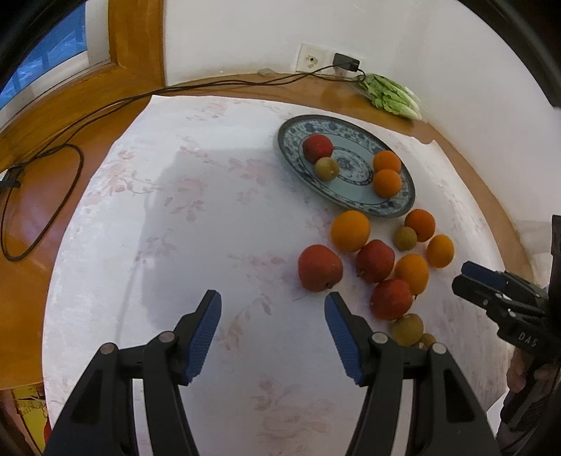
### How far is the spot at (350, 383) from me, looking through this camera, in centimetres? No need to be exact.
It's about 12 cm away.

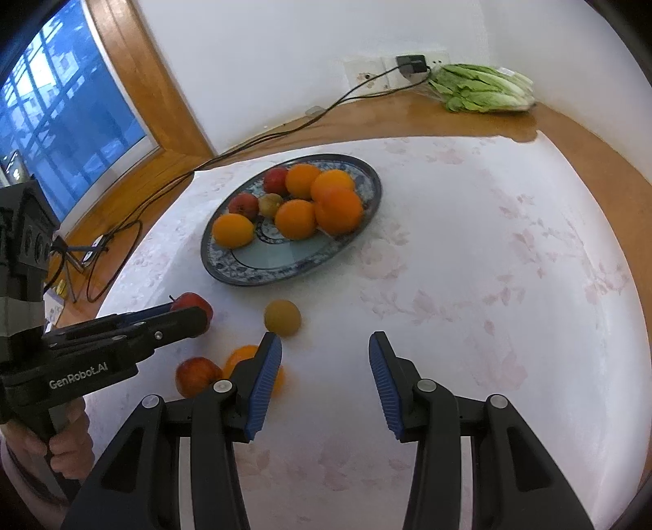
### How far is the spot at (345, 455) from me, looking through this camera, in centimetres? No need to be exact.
It's about 11 cm away.

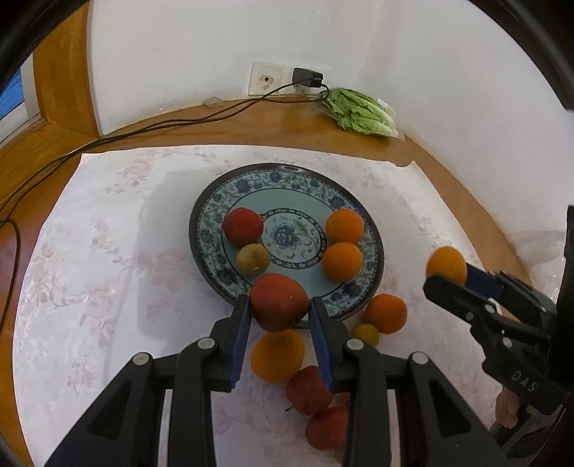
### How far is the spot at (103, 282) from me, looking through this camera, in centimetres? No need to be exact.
It's about 14 cm away.

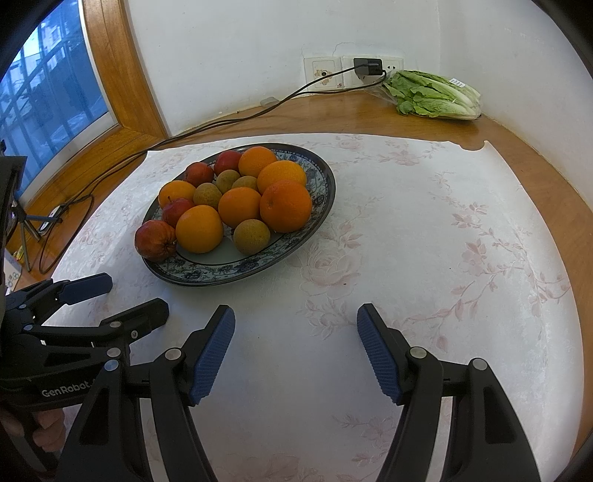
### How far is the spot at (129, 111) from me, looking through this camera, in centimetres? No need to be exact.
It's about 32 cm away.

